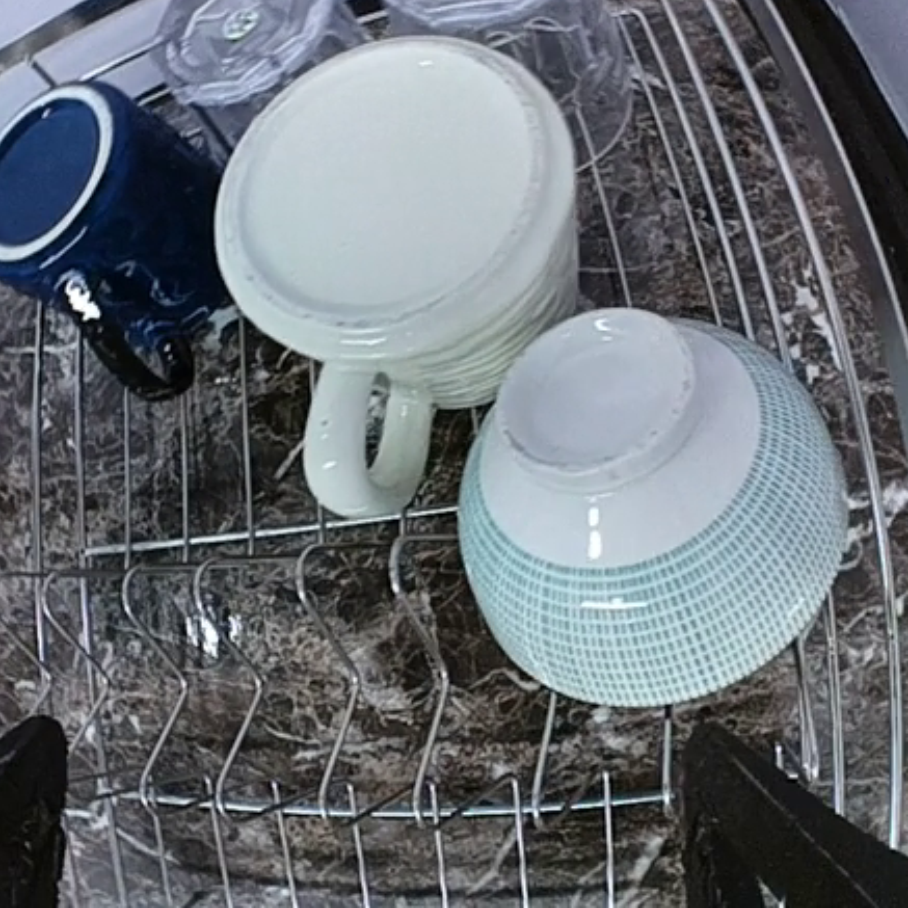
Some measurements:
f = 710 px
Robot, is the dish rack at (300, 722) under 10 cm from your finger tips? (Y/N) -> N.
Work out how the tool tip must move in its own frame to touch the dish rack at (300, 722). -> It's 0.030 m to the left, 0.144 m down and 0.128 m forward.
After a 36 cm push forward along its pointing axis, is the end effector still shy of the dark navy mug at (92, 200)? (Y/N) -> N.
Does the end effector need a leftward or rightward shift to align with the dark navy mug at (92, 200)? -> I'm going with left.
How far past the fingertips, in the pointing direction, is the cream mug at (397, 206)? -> Approx. 0.119 m.
